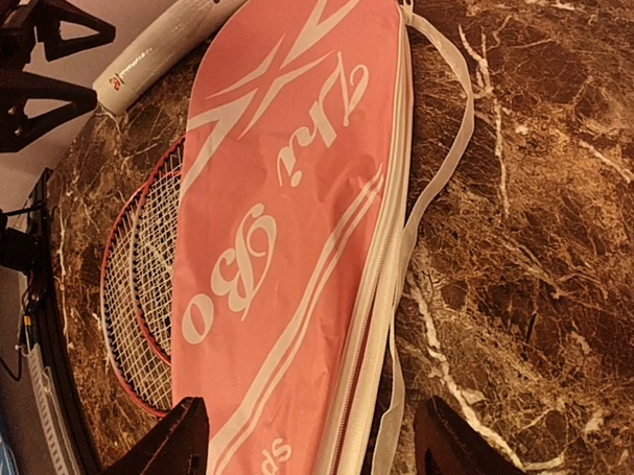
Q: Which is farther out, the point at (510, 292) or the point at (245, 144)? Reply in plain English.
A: Comparing the point at (510, 292) with the point at (245, 144), the object at greater depth is the point at (245, 144).
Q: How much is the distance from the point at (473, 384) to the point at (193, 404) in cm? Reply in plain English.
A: Measured in 3D, the distance from the point at (473, 384) to the point at (193, 404) is 15.2 centimetres.
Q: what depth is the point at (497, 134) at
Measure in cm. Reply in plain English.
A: In this image, the depth of the point at (497, 134) is roughly 20.9 centimetres.
